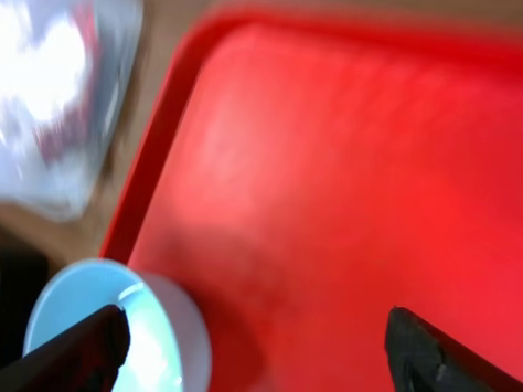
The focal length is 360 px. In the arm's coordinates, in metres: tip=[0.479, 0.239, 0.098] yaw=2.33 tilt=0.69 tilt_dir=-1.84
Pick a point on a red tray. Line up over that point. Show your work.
Red tray: pixel (372, 170)
Going straight down, the gripper lands at: (331, 284)
Error right in the image ≈ 0.024 m
Error up in the image ≈ 0.060 m
Image right, in the arm's axes = (cos(yaw), sin(yaw)) = (cos(2.33), sin(2.33)) = (-0.688, 0.725)
Image up, in the arm's axes = (-sin(yaw), cos(yaw)) = (-0.725, -0.688)
Move = error right × image right + error up × image up = 0.024 × (-0.688, 0.725) + 0.060 × (-0.725, -0.688) = (-0.060, -0.024) m
Goal = tip + move = (0.479, 0.239) + (-0.060, -0.024) = (0.419, 0.215) m
Distance to move = √((-0.060)² + (-0.024)²) = 0.065 m
Lined up before the move (within 0.02 m)? 0.065 ≥ 0.02, so no
